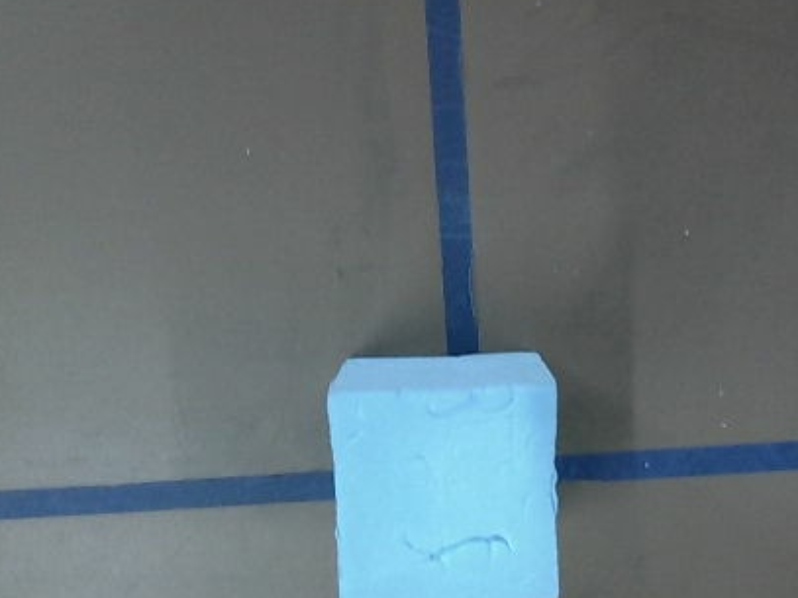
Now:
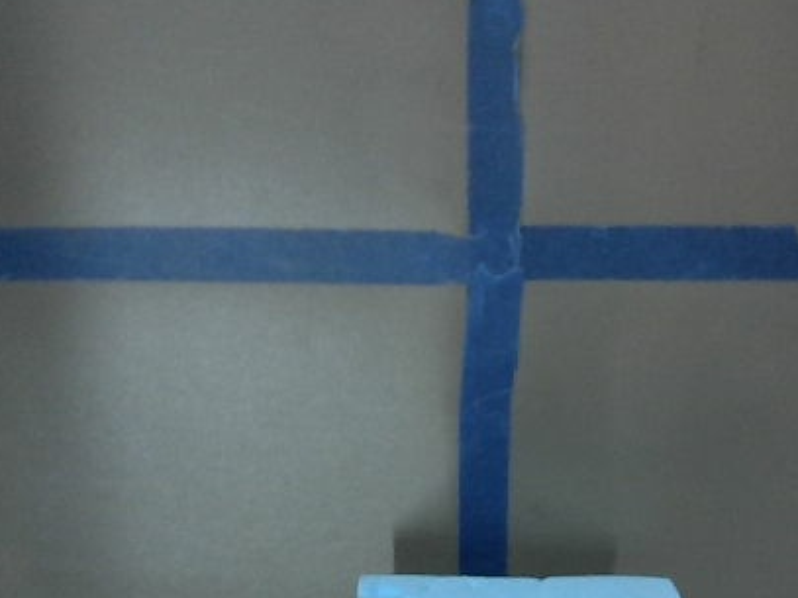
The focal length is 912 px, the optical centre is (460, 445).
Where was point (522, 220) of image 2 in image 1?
out of view
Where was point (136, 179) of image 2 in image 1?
out of view
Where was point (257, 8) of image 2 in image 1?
out of view
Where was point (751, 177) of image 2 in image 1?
out of view
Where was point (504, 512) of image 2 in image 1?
out of view
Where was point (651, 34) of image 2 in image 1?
out of view
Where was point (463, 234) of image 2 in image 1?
out of view
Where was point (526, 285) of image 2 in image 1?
out of view
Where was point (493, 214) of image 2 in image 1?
out of view
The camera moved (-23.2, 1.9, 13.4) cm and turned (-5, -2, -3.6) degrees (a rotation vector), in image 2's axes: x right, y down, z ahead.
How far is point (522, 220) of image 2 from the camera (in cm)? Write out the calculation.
In image 1: out of view, so can't triangulate
Depth by eye ≈ 16.4 cm
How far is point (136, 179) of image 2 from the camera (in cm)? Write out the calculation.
In image 1: out of view, so can't triangulate
Depth by eye ≈ 16.5 cm
